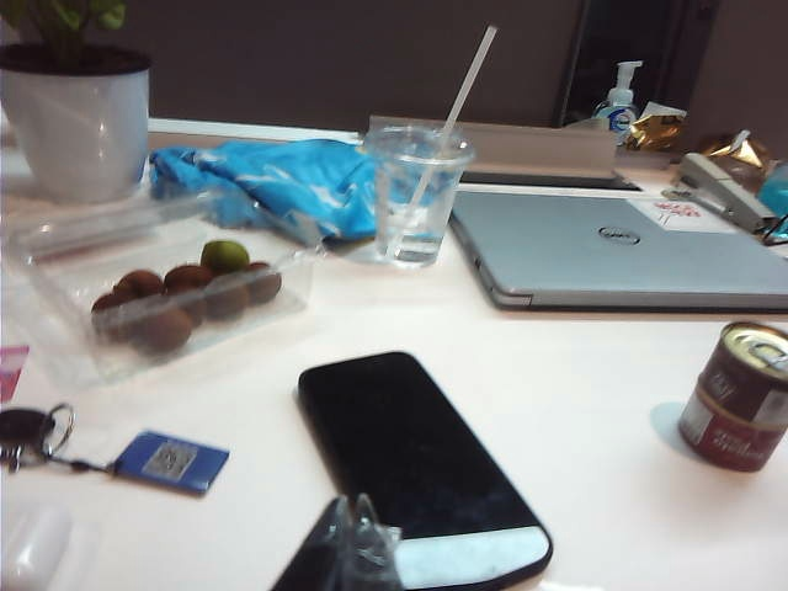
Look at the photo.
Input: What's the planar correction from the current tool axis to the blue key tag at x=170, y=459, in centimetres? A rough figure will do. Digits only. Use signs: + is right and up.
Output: (-11, -13)
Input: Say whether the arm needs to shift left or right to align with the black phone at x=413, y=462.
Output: right
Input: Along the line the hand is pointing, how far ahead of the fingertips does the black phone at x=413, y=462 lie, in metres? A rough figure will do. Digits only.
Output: 0.15
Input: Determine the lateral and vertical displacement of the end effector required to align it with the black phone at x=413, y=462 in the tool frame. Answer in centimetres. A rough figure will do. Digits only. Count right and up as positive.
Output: (1, -14)
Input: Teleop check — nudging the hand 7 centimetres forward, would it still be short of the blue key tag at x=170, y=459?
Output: Yep.
